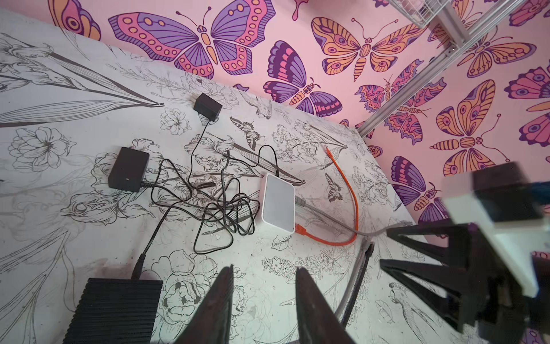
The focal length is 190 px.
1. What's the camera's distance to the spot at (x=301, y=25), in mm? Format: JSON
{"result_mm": 476}
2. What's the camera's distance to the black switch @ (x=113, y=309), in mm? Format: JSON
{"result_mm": 179}
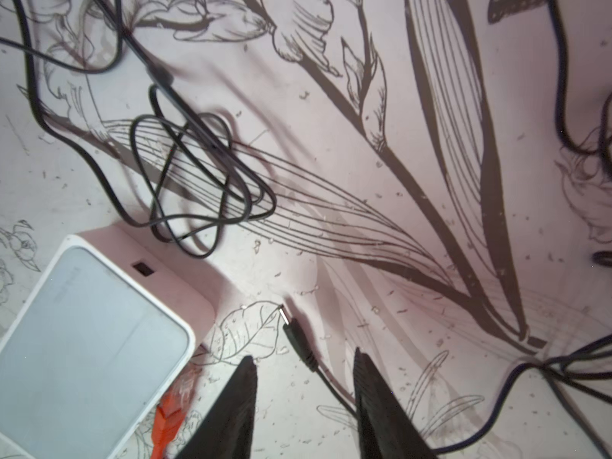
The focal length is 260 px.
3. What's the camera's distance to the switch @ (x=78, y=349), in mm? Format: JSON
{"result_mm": 113}
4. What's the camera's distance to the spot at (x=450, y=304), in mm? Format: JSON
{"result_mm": 127}
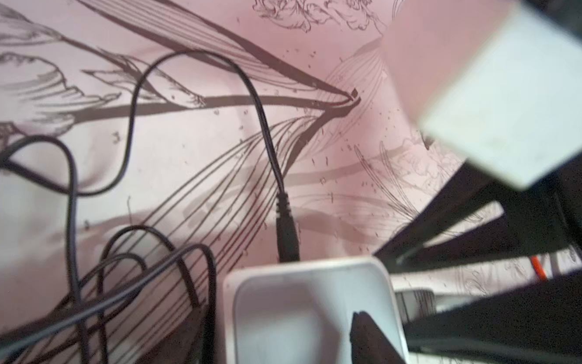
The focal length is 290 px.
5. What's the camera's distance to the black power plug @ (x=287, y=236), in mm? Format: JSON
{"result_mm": 131}
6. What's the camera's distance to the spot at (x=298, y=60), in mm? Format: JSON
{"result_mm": 183}
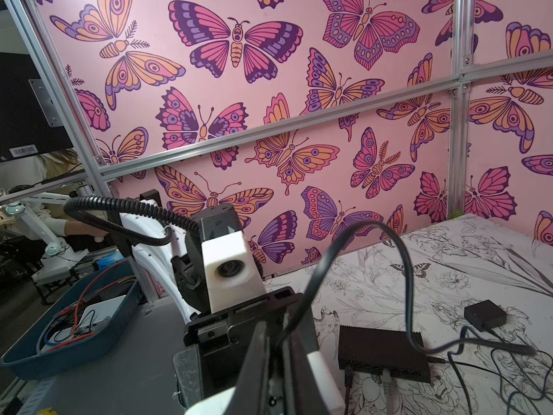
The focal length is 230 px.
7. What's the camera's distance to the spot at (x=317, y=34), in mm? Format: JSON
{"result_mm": 591}
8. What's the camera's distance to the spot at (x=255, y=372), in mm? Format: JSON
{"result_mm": 69}
